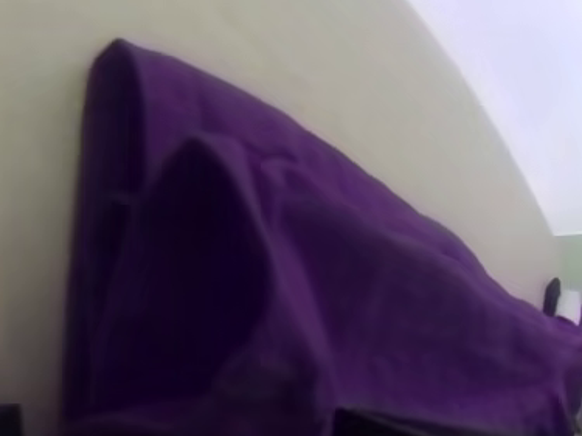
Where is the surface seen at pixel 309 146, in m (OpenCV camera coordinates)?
(0.006, -0.023, 0.169)

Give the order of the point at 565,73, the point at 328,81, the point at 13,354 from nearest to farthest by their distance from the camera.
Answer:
the point at 13,354, the point at 328,81, the point at 565,73

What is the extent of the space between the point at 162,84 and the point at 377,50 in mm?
173

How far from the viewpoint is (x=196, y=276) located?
0.117 metres

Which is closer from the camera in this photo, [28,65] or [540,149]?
[28,65]

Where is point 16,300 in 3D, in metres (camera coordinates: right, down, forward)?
(-0.056, 0.016, 0.099)

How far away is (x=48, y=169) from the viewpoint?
0.360 ft

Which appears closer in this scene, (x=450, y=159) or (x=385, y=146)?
(x=385, y=146)

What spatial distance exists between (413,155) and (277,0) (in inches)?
4.97

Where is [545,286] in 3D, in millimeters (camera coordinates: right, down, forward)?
(365, 83, 696)

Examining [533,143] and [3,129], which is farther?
[533,143]

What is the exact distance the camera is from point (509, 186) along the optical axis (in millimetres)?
524

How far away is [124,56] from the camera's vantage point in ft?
0.399

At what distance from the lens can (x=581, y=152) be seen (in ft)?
2.688

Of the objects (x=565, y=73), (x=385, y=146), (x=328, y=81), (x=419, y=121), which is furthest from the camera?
(x=565, y=73)

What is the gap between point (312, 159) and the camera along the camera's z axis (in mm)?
169

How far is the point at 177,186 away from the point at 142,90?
0.025 metres

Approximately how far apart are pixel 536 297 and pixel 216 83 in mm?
599

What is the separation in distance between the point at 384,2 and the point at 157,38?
19.0 cm

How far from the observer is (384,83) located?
0.270 m

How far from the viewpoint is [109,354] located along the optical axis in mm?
106

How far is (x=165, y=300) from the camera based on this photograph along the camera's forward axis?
114 millimetres

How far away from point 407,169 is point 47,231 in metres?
0.207
